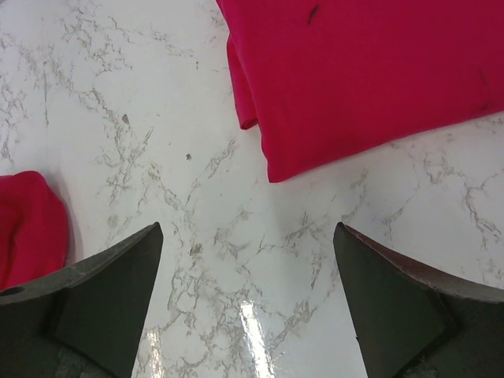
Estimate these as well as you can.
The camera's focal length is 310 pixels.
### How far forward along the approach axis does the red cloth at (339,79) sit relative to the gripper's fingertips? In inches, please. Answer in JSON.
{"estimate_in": 4.4}

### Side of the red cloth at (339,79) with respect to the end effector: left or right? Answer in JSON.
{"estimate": "right"}

